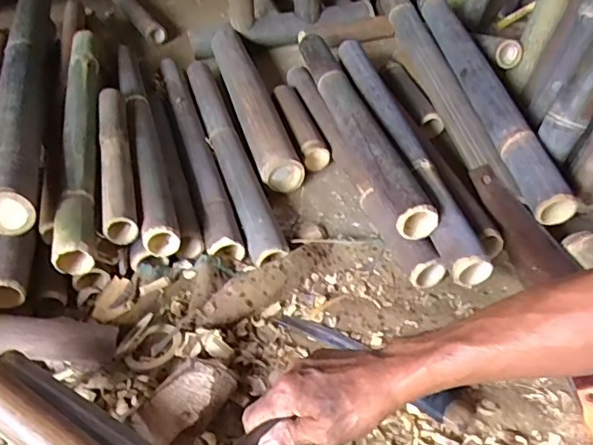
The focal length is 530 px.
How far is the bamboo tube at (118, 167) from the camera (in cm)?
90.9
